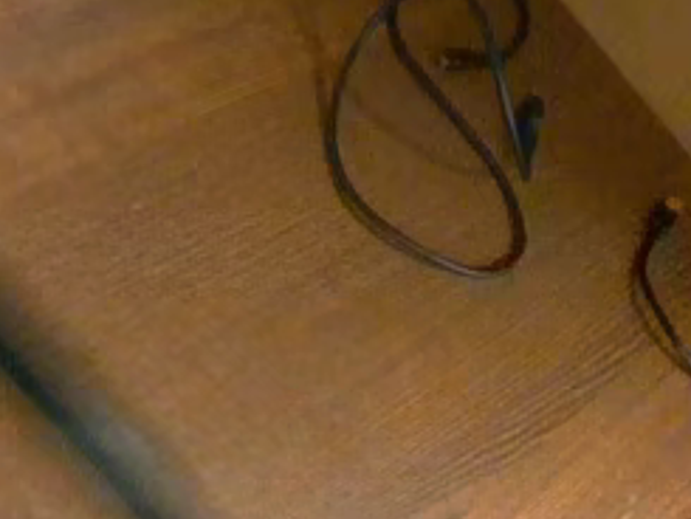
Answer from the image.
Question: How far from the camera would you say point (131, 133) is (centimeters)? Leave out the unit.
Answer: 52.7

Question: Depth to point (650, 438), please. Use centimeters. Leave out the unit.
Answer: 58.6

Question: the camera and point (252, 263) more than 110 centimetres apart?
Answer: no

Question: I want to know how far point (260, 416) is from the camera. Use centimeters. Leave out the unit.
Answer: 48.0

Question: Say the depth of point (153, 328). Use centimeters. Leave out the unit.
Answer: 47.6

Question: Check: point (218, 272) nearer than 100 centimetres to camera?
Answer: yes

